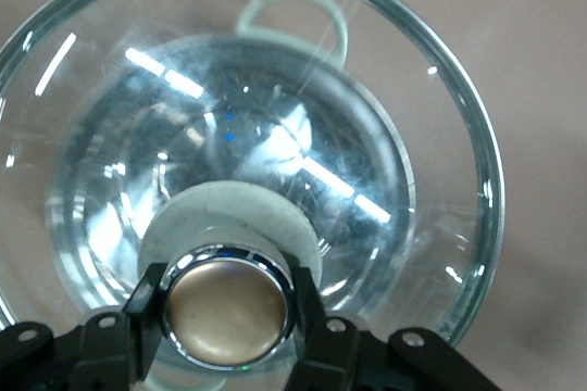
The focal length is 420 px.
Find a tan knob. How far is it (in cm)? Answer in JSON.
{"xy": [225, 307], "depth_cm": 13.4}
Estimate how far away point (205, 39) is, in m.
0.22
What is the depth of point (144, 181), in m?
0.23
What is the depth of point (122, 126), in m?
0.23
